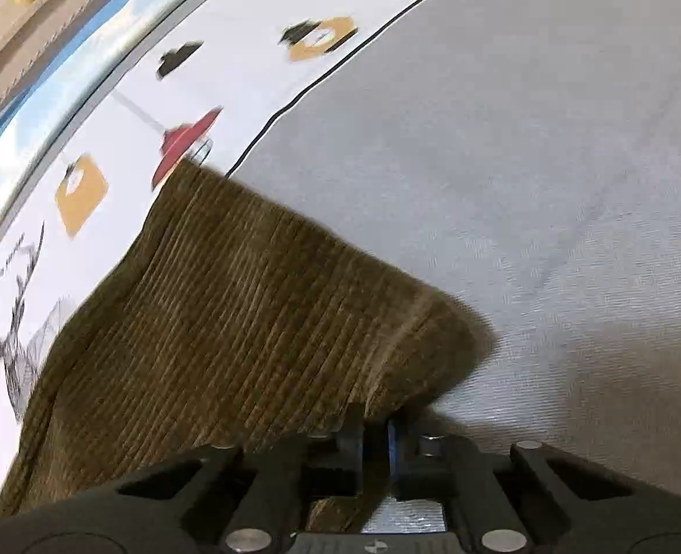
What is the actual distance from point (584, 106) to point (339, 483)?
0.17 metres

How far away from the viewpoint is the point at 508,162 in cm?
15.7

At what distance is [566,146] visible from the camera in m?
0.15

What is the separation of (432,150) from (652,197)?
92 mm

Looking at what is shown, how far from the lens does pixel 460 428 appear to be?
0.421 ft

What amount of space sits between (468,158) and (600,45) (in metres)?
0.10

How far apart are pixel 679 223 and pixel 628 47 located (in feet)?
0.32

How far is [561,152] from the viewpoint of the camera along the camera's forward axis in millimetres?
148

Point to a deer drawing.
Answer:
(16, 353)

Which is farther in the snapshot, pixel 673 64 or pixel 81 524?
pixel 673 64

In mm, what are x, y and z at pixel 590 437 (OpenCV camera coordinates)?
(76, 49, 110)

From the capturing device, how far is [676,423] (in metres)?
0.10

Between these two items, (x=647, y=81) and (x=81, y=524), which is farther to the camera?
(x=647, y=81)

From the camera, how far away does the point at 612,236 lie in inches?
5.06

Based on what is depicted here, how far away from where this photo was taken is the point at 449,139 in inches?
6.84

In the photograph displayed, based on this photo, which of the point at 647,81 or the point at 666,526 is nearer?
the point at 666,526

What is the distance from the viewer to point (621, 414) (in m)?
0.11

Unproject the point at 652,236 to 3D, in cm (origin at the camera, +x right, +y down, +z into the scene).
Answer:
(10.8, -1.7, 12.2)
